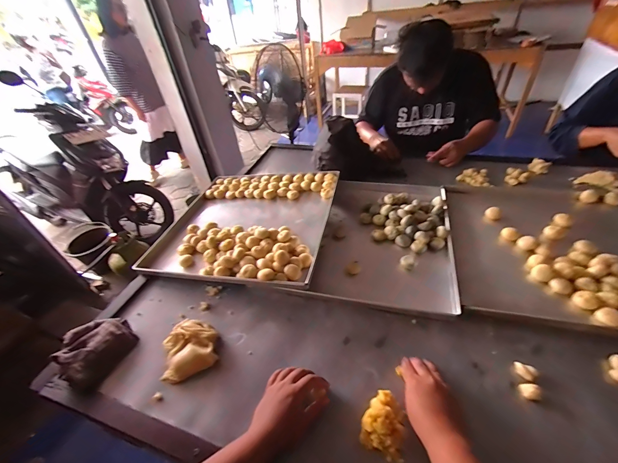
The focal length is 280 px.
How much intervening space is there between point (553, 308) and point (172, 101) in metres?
1.99

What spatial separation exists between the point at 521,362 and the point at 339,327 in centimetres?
34.4

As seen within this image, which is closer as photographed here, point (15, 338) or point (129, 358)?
point (129, 358)

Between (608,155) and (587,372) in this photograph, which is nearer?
(587,372)

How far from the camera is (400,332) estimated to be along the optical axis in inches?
23.39

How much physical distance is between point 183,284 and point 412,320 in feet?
1.94

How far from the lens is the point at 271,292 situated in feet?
2.27

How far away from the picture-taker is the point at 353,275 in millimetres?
730

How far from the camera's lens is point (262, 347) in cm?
60.1

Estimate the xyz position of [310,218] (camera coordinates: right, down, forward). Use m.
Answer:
(0.005, -0.040, 0.833)

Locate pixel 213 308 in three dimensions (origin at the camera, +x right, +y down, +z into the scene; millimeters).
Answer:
(-236, 191, 691)

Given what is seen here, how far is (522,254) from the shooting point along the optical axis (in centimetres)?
71.6

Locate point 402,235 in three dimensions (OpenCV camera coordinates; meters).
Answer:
(0.264, 0.010, 0.787)

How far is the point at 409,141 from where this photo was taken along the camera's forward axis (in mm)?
1321

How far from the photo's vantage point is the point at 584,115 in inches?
43.08

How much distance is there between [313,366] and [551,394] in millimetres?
422

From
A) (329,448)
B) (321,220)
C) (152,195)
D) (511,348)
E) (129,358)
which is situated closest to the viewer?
(329,448)

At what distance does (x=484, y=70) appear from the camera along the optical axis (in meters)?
1.09

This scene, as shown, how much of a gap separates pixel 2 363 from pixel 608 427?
2273 mm

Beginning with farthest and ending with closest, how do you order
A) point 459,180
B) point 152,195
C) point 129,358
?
point 152,195 > point 459,180 > point 129,358

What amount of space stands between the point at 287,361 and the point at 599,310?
2.148 feet

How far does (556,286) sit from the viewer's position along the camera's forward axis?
0.63 m

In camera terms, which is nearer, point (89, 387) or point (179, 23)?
point (89, 387)
